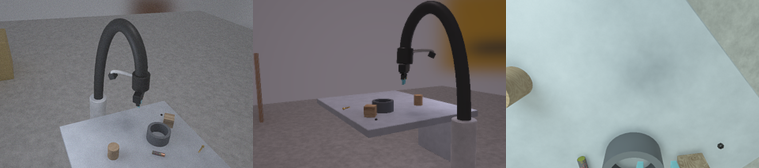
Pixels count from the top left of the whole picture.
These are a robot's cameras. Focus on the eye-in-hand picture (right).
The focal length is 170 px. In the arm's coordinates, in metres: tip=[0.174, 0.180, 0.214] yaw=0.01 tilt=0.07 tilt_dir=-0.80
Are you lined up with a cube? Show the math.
Cube: at (695, 166)
Spot straight below the gripper: (646, 103)
Offset right in the picture ≈ 0.078 m
Offset up in the picture ≈ -0.105 m
Picture right, in the arm's axes = (cos(yaw), sin(yaw)) = (cos(0.01), sin(0.01)) = (1.000, 0.010)
Picture up, in the arm's axes = (-sin(yaw), cos(yaw)) = (-0.010, 1.000)
Move = offset right × picture right + offset up × picture up = 0.078 × (1.000, 0.010) + (-0.105) × (-0.010, 1.000) = (0.079, -0.104) m
New position = tip + move = (0.174, 0.180) + (0.079, -0.104) = (0.253, 0.076) m
Length of the move = √(0.079² + (-0.104)²) = 0.131 m
Lined up (within 0.02 m)? 0.131 ≥ 0.02, so no
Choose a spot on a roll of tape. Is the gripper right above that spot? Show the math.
Roll of tape: at (633, 149)
Spot straight below the gripper: (646, 103)
Offset right in the picture ≈ -0.023 m
Offset up in the picture ≈ -0.051 m
Picture right, in the arm's axes = (cos(yaw), sin(yaw)) = (cos(0.01), sin(0.01)) = (1.000, 0.010)
Picture up, in the arm's axes = (-sin(yaw), cos(yaw)) = (-0.010, 1.000)
Move = offset right × picture right + offset up × picture up = -0.023 × (1.000, 0.010) + (-0.051) × (-0.010, 1.000) = (-0.022, -0.051) m
New position = tip + move = (0.174, 0.180) + (-0.022, -0.051) = (0.152, 0.129) m
Length of the move = √((-0.022)² + (-0.051)²) = 0.056 m
Lined up (within 0.02 m)? 0.056 ≥ 0.02, so no
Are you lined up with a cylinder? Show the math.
Cylinder: at (512, 86)
Spot straight below the gripper: (646, 103)
Offset right in the picture ≈ -0.163 m
Offset up in the picture ≈ 0.049 m
Picture right, in the arm's axes = (cos(yaw), sin(yaw)) = (cos(0.01), sin(0.01)) = (1.000, 0.010)
Picture up, in the arm's axes = (-sin(yaw), cos(yaw)) = (-0.010, 1.000)
Move = offset right × picture right + offset up × picture up = -0.163 × (1.000, 0.010) + 0.049 × (-0.010, 1.000) = (-0.163, 0.047) m
New position = tip + move = (0.174, 0.180) + (-0.163, 0.047) = (0.011, 0.227) m
Length of the move = √((-0.163)² + 0.047²) = 0.170 m
Lined up (within 0.02 m)? 0.170 ≥ 0.02, so no
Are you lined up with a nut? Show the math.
Nut: at (720, 147)
Spot straight below the gripper: (646, 103)
Offset right in the picture ≈ 0.133 m
Offset up in the picture ≈ -0.091 m
Picture right, in the arm's axes = (cos(yaw), sin(yaw)) = (cos(0.01), sin(0.01)) = (1.000, 0.010)
Picture up, in the arm's axes = (-sin(yaw), cos(yaw)) = (-0.010, 1.000)
Move = offset right × picture right + offset up × picture up = 0.133 × (1.000, 0.010) + (-0.091) × (-0.010, 1.000) = (0.134, -0.090) m
New position = tip + move = (0.174, 0.180) + (0.134, -0.090) = (0.308, 0.090) m
Length of the move = √(0.134² + (-0.090)²) = 0.161 m
Lined up (within 0.02 m)? 0.161 ≥ 0.02, so no
